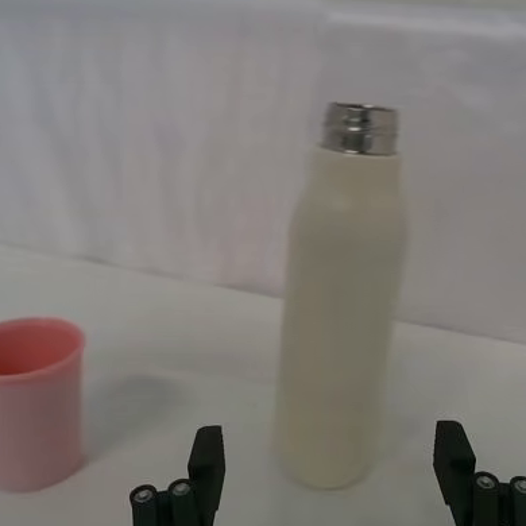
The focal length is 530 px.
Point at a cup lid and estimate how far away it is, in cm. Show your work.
Position in the image: (360, 130)
Edges: (324, 126), (396, 131)
Apparent size = √((396 − 324)² + (131 − 126)²) = 72 px
Actual size ≈ 3.7 cm
Depth = focal length × actual size / apparent size = 530 × 3.7 / 72 = 27.2 cm
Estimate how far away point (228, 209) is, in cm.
56.4
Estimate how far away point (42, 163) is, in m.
0.600
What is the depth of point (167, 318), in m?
0.525
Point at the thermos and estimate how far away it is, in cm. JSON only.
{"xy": [344, 321], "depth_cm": 28.6}
